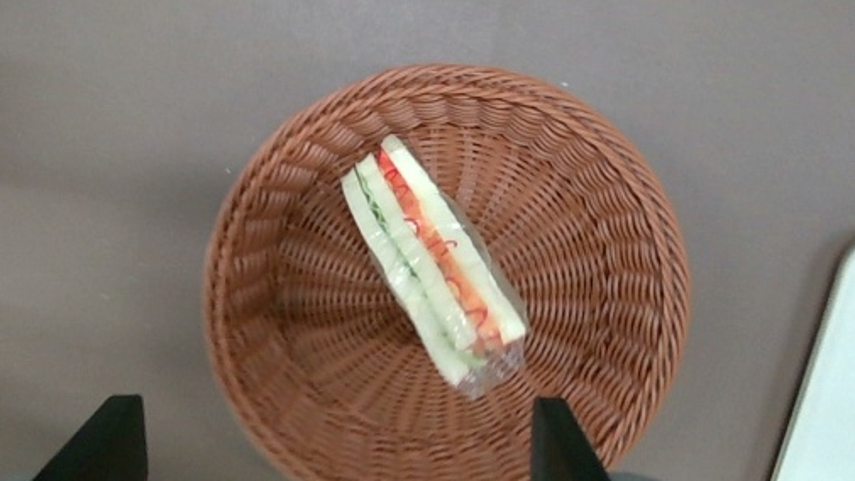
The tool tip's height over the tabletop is 11.0 inches.
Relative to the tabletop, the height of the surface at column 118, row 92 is 0.0 inches.
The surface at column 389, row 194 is 2.3 inches above the tabletop.
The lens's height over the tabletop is 17.1 inches.
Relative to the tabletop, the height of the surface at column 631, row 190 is 2.0 inches.
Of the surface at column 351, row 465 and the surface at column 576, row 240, the surface at column 576, row 240 is lower.
